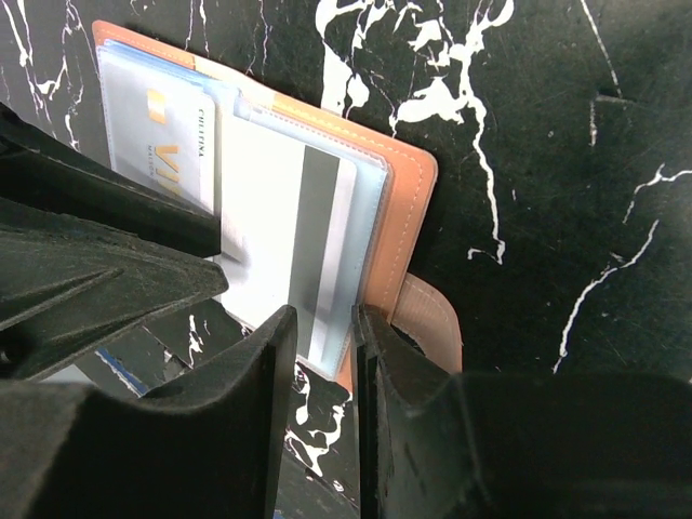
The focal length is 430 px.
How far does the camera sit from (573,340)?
0.116m

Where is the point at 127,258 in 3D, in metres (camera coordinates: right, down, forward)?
(-0.071, -0.001, 0.136)

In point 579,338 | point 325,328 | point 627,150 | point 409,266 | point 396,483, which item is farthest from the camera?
point 325,328

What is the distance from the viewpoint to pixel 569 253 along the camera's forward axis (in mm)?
108

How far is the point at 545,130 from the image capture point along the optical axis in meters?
0.100

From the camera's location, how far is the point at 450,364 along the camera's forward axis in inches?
5.54

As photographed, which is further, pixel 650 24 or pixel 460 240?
pixel 460 240

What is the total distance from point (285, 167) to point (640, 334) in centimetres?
11.0

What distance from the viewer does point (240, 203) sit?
15.6 centimetres

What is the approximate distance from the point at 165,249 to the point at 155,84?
0.198ft

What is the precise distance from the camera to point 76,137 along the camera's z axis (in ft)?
0.754

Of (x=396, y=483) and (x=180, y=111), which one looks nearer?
(x=396, y=483)

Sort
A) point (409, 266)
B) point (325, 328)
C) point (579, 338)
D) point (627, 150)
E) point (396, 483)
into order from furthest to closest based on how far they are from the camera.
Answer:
point (325, 328) > point (409, 266) > point (579, 338) > point (627, 150) > point (396, 483)

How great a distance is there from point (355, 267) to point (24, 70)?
23.3 cm

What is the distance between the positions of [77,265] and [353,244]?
0.086 metres

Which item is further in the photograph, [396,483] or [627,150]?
[627,150]

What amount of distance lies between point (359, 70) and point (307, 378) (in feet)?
0.428

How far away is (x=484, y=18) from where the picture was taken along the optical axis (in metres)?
0.099

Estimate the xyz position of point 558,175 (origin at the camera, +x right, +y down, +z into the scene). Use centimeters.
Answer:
(5.1, -2.1, 10.2)

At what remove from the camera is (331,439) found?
20.0 centimetres

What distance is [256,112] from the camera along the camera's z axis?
13.8 centimetres

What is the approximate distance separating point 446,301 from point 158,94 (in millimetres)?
124

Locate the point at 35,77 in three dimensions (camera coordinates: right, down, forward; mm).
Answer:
(-171, -102, 230)
